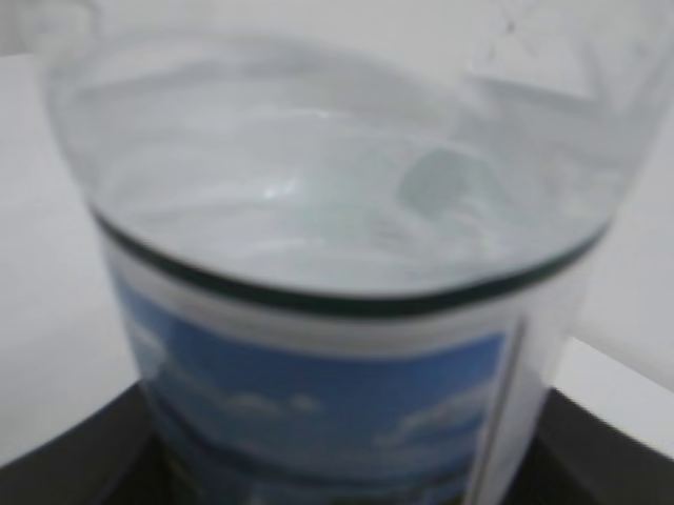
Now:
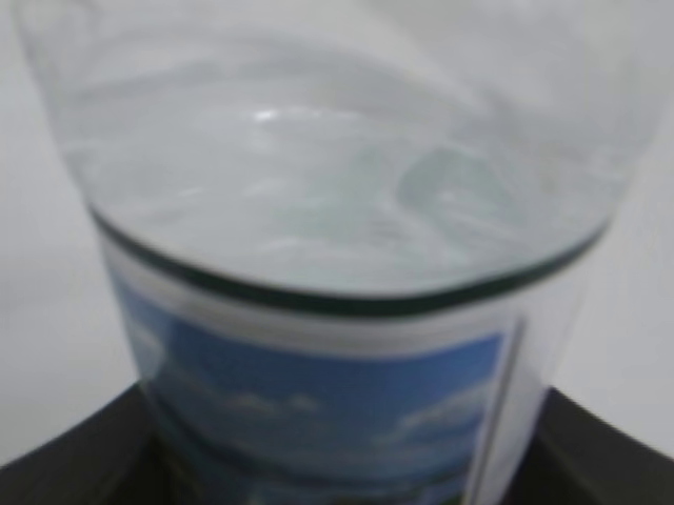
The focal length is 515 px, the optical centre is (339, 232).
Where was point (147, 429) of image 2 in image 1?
on the gripper
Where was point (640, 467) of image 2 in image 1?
on the gripper
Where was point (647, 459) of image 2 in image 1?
on the gripper
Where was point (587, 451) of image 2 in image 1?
on the gripper
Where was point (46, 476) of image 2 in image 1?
on the gripper
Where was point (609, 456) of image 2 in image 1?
on the gripper
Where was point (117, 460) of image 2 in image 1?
on the gripper
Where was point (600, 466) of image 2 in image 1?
on the gripper
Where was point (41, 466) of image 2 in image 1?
on the gripper
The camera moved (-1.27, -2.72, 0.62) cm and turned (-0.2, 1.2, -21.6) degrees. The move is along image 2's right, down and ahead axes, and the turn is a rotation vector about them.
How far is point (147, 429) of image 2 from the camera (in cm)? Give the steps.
Match in image 1: it moves with the camera, so can't triangulate
Estimated depth ~ 7.5 cm
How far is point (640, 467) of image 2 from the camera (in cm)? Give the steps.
Match in image 1: it moves with the camera, so can't triangulate
Estimated depth ~ 6.5 cm
